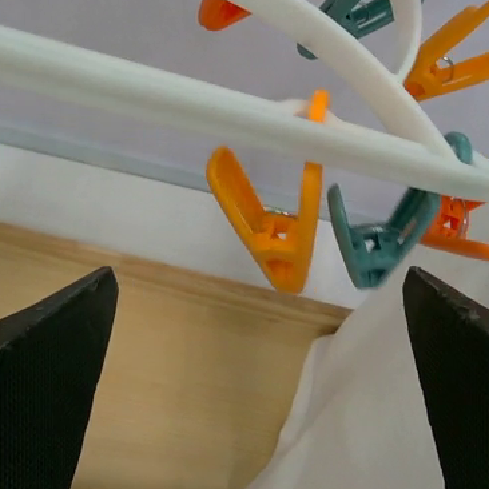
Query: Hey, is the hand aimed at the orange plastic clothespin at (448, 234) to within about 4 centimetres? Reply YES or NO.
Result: NO.
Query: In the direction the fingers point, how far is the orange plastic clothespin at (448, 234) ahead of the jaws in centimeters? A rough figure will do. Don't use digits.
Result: Four centimetres.
